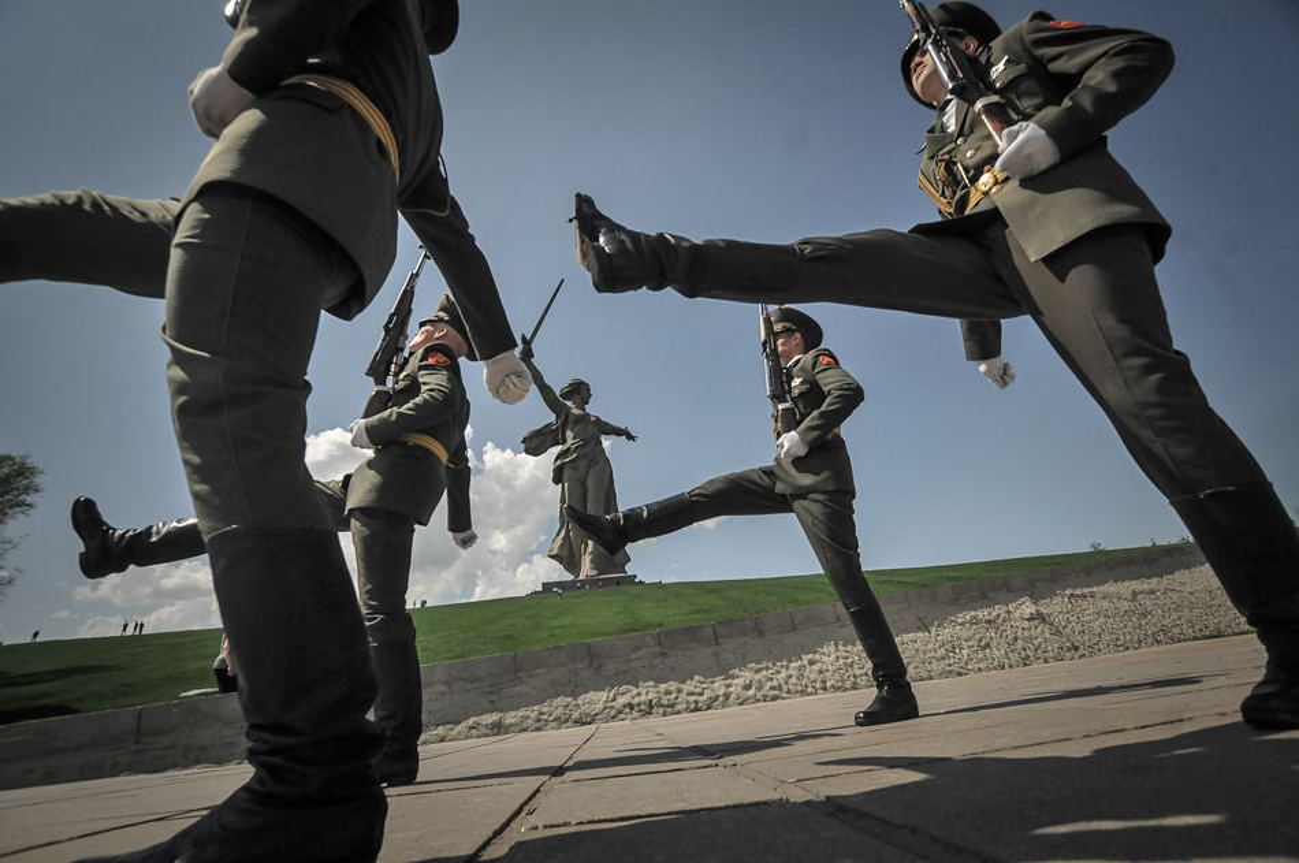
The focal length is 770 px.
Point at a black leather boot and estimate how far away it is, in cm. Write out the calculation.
Location: (680, 261)
Opposite edges: (579, 242), (795, 281)
Span in the image = √((795 − 579)² + (281 − 242)²) = 219 px
True span ≈ 38.9 cm
Distance from the camera = focal length × true span / span in the image = 770 × 38.9 / 219 = 136.8 cm
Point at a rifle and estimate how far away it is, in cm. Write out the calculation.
Location: (391, 345)
Opposite edges: (368, 417), (423, 246)
Span in the image = √((423 − 368)² + (417 − 246)²) = 180 px
True span ≈ 71.7 cm
Distance from the camera = focal length × true span / span in the image = 770 × 71.7 / 180 = 306.7 cm
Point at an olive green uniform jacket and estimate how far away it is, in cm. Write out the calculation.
Location: (1074, 122)
Opposite edges: (967, 354), (1104, 26)
Span in the image = √((1104 − 967)² + (354 − 26)²) = 355 px
True span ≈ 66.3 cm
Distance from the camera = focal length × true span / span in the image = 770 × 66.3 / 355 = 143.8 cm
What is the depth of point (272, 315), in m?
1.006
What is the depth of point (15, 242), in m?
1.111
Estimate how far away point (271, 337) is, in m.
1.001
